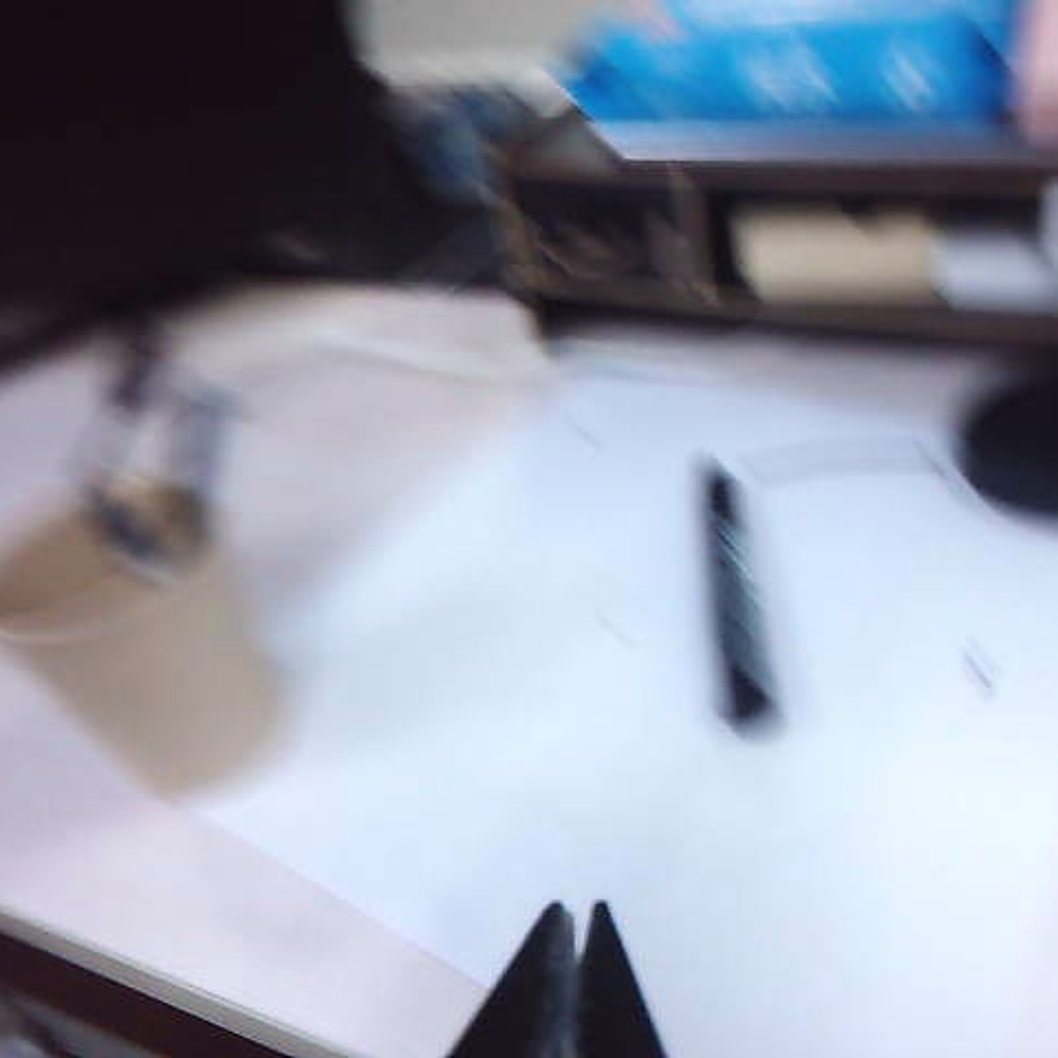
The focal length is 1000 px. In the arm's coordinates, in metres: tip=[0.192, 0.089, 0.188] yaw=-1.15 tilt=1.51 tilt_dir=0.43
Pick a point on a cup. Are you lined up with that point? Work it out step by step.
Cup: pixel (139, 640)
Spot straight below the gripper: below the picture
Offset right in the picture ~ -0.159 m
Offset up in the picture ~ 0.154 m
Picture right, in the arm's axes = (cos(yaw), sin(yaw)) = (cos(-1.15), sin(-1.15)) = (0.408, -0.913)
Picture up, in the arm's axes = (-sin(yaw), cos(yaw)) = (0.913, 0.408)
Move = offset right * picture right + offset up * picture up = -0.159 * (0.408, -0.913) + 0.154 * (0.913, 0.408) = (0.076, 0.208) m
Target = tip + move = (0.192, 0.089) + (0.076, 0.208) = (0.268, 0.297) m
Distance to move = sqrt(0.076**2 + 0.208**2) = 0.221 m
Lined up (within 0.02 m)? 0.221 >= 0.02, so no
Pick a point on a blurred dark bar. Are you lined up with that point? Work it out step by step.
Blurred dark bar: pixel (732, 598)
Spot straight below the gripper: below the picture
Offset right in the picture ~ 0.004 m
Offset up in the picture ~ 0.221 m
Picture right, in the arm's axes = (cos(yaw), sin(yaw)) = (cos(-1.15), sin(-1.15)) = (0.408, -0.913)
Picture up, in the arm's axes = (-sin(yaw), cos(yaw)) = (0.913, 0.408)
Move = offset right * picture right + offset up * picture up = 0.004 * (0.408, -0.913) + 0.221 * (0.913, 0.408) = (0.203, 0.087) m
Target = tip + move = (0.192, 0.089) + (0.203, 0.087) = (0.395, 0.176) m
Distance to move = sqrt(0.203**2 + 0.087**2) = 0.221 m
Lined up (within 0.02 m)? 0.221 >= 0.02, so no
